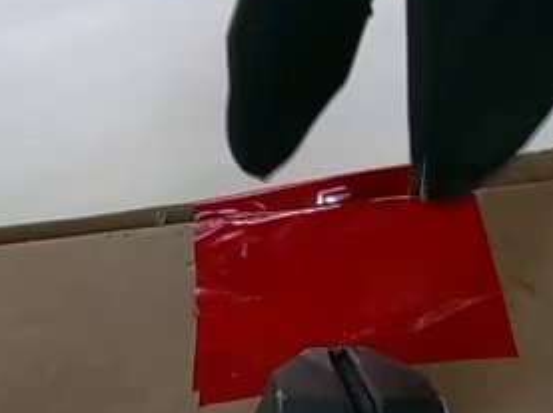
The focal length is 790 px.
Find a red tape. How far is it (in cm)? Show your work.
Location: (344, 272)
Endpoints: (195, 302), (492, 255)
Span in the image = sqrt((492 - 195)^2 + (302 - 255)^2) = 301 px
Physical span: about 4.6 cm
Depth = focal length * physical span / span in the image = 790 * 4.6 / 301 = 12.1 cm
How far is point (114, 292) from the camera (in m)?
0.129
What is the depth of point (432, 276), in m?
0.118
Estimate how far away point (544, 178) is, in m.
0.131
